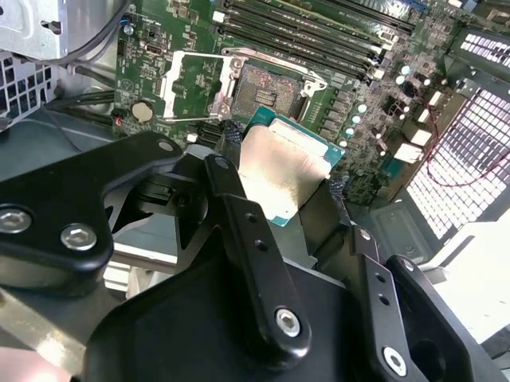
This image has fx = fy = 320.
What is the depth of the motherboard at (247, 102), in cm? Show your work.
Physical size ≈ 31.9 cm
Opposite edges: (115, 102), (447, 102)
Size in the image = 447 - 115 = 332 px
Distance from the camera = focal length × physical size / size in the image = 320 × 31.9 / 332 = 30.7 cm
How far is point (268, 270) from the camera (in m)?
0.072
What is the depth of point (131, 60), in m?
0.291
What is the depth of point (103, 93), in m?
0.321
